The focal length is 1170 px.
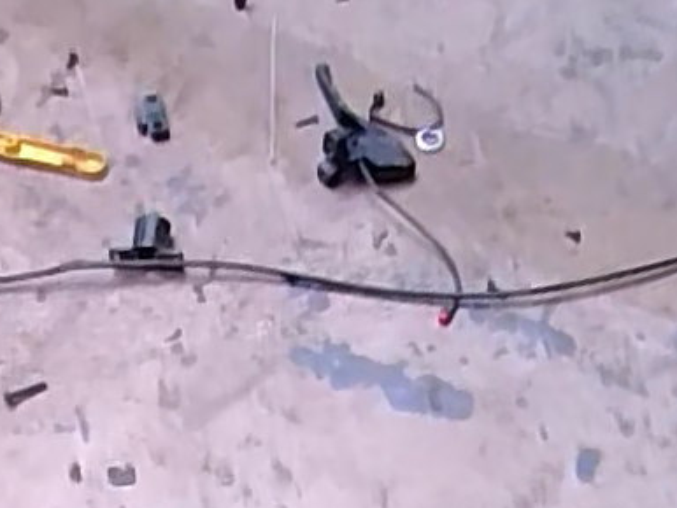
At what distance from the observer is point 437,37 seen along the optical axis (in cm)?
114.6

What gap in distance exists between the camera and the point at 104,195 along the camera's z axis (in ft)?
3.414

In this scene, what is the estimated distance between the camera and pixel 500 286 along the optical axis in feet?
3.157

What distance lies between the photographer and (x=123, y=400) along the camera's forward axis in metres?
0.909

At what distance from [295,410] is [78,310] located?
206mm

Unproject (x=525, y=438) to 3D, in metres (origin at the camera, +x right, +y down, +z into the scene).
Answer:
(0.141, 0.140, 0.876)

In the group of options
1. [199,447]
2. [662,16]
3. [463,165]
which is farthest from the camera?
[662,16]

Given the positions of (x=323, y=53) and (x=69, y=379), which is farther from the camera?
(x=323, y=53)

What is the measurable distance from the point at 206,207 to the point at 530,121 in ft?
0.999

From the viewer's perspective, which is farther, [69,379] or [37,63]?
[37,63]

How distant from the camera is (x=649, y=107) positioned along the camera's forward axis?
3.602ft

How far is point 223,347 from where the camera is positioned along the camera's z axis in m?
0.934

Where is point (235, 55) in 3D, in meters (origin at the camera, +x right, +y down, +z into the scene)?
(-0.096, -0.185, 1.103)

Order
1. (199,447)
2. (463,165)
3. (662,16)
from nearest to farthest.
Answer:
1. (199,447)
2. (463,165)
3. (662,16)

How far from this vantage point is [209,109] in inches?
42.85

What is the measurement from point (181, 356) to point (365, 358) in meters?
0.148

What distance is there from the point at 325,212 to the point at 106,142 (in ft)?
0.769

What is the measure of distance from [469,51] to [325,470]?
0.467 metres

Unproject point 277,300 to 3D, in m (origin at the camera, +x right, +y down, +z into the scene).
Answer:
(-0.050, 0.038, 0.956)

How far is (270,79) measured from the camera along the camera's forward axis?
1090mm

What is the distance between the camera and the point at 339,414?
2.953 feet

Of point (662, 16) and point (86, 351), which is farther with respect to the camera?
point (662, 16)

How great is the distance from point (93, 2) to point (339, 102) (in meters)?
0.316
